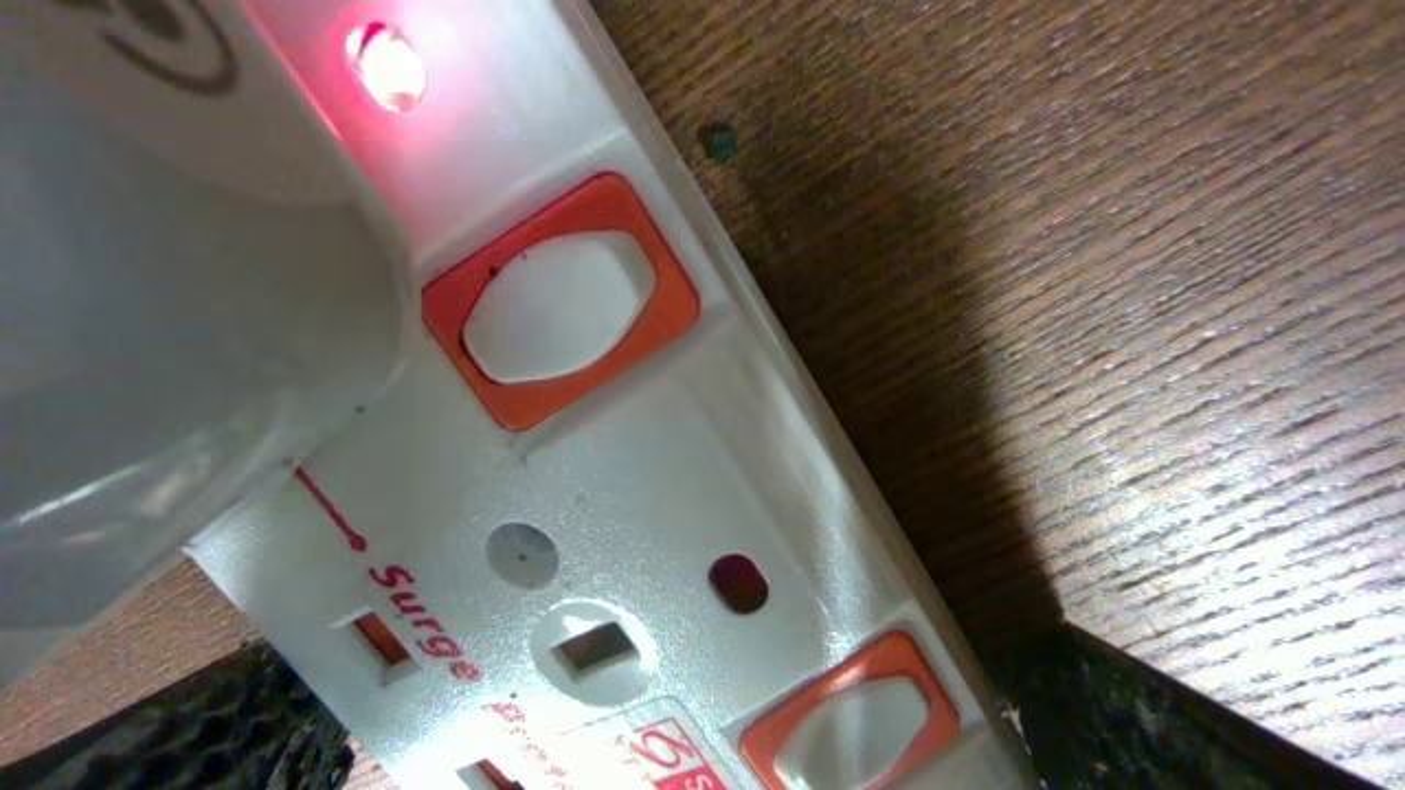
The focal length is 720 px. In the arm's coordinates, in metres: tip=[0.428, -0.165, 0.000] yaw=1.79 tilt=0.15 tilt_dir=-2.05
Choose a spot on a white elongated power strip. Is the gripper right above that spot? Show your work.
White elongated power strip: at (578, 573)
Spot straight below the gripper: (694, 654)
Offset right in the image ≈ -0.009 m
Offset up in the image ≈ 0.025 m
Image right, in the arm's axes = (cos(yaw), sin(yaw)) = (cos(1.79), sin(1.79)) = (-0.217, 0.976)
Image up, in the arm's axes = (-sin(yaw), cos(yaw)) = (-0.976, -0.217)
Move = offset right × image right + offset up × image up = -0.009 × (-0.217, 0.976) + 0.025 × (-0.976, -0.217) = (-0.022, -0.014) m
Goal = tip + move = (0.428, -0.165) + (-0.022, -0.014) = (0.406, -0.179) m
Length of the move = √((-0.022)² + (-0.014)²) = 0.026 m
Lined up (within 0.02 m)? 0.026 ≥ 0.02, so no
